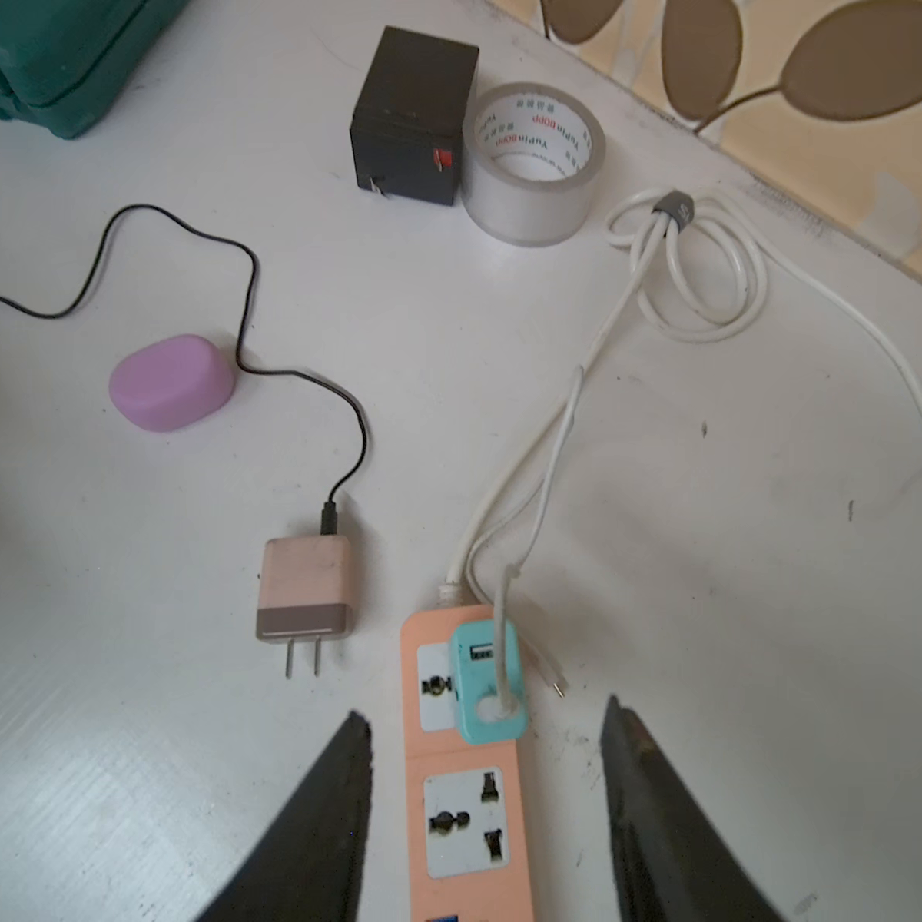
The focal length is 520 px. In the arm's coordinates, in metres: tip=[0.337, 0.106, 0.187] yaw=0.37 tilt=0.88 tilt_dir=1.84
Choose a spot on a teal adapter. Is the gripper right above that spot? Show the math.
Teal adapter: pixel (489, 679)
Going straight down, the gripper lands at: (446, 714)
Offset right in the picture: about 0.019 m
Offset up in the picture: about 0.014 m
Picture right, in the arm's axes = (cos(yaw), sin(yaw)) = (cos(0.37), sin(0.37)) = (0.932, 0.362)
Picture up, in the arm's axes = (-sin(yaw), cos(yaw)) = (-0.362, 0.932)
Move = offset right * picture right + offset up * picture up = 0.019 * (0.932, 0.362) + 0.014 * (-0.362, 0.932) = (0.013, 0.020) m
Goal = tip + move = (0.337, 0.106) + (0.013, 0.020) = (0.350, 0.126) m
Length of the move = sqrt(0.013^2 + 0.020^2) = 0.024 m
Lined up (within 0.02 m)? 0.024 >= 0.02, so no
